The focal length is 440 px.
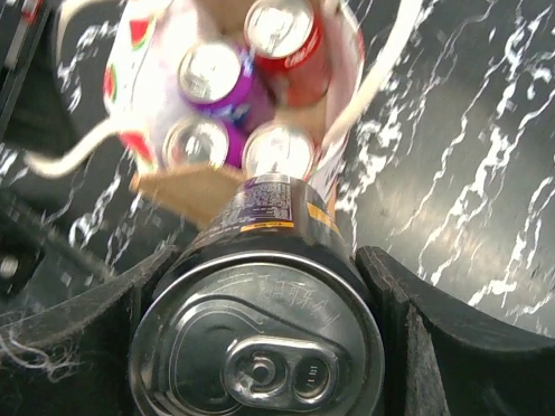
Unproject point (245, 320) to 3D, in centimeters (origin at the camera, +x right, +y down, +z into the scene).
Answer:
(-0.7, 2.5, 9.7)

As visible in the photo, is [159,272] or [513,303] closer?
[159,272]

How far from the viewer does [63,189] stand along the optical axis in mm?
501

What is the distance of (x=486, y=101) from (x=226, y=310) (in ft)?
1.329

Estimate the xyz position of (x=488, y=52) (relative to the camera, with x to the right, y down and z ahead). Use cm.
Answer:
(20.8, -15.4, 42.2)

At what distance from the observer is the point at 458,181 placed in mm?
414

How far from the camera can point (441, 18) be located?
43.5 cm

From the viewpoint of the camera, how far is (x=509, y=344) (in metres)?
0.064

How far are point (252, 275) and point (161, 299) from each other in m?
0.020

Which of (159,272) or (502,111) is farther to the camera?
(502,111)

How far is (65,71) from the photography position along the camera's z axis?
1.699 ft

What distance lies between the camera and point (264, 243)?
4.05 inches

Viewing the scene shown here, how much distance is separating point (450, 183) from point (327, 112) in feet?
0.458

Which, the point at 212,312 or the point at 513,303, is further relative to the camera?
the point at 513,303

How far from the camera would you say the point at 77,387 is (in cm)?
7.7

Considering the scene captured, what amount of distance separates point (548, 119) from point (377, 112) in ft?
0.527

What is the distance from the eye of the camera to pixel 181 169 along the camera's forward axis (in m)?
0.308

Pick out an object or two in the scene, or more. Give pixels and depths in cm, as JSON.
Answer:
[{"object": "black beverage can", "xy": [255, 361], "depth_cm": 9.6}]
